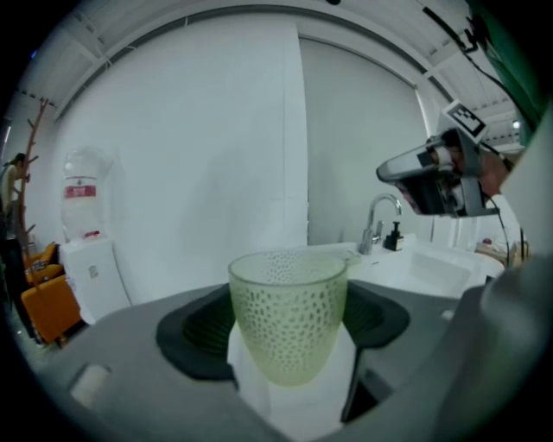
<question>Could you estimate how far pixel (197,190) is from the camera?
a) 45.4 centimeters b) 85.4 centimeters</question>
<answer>a</answer>
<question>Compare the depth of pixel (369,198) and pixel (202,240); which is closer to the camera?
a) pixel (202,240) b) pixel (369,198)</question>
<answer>a</answer>
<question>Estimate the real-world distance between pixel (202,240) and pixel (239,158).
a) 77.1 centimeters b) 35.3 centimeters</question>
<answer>b</answer>
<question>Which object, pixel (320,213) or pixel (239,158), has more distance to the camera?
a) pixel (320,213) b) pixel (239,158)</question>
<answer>a</answer>
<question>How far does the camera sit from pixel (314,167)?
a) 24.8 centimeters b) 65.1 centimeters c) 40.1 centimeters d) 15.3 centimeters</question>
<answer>b</answer>
